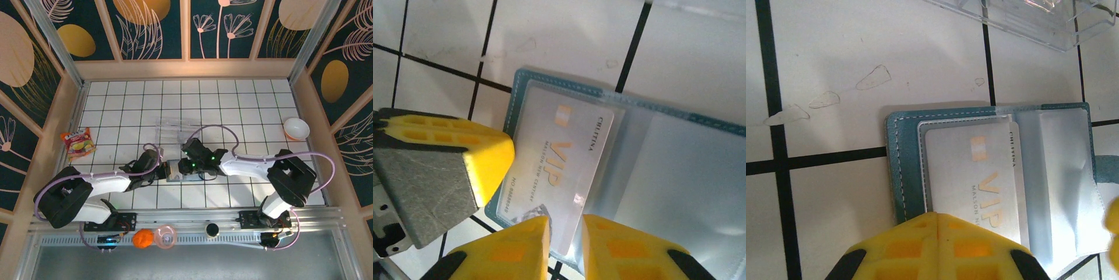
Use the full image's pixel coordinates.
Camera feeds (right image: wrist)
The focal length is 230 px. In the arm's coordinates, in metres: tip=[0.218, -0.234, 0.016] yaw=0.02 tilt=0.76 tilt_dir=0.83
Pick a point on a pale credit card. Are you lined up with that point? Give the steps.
Pale credit card: pixel (976, 175)
Going straight down, the gripper lands at: (924, 220)
Error right in the picture ≈ 0.022 m
Error up in the picture ≈ 0.020 m
Picture right, in the arm's axes = (cos(yaw), sin(yaw)) = (cos(0.02), sin(0.02)) = (1.000, 0.020)
Picture up, in the arm's axes = (-sin(yaw), cos(yaw)) = (-0.020, 1.000)
Move = error right · picture right + error up · picture up = 0.022 · (1.000, 0.020) + 0.020 · (-0.020, 1.000) = (0.022, 0.020) m
Target = tip + move = (0.218, -0.234) + (0.022, 0.020) = (0.240, -0.214) m
Length of the move = √(0.022² + 0.020²) = 0.030 m
Lined up (within 0.02 m)? 0.030 ≥ 0.02, so no
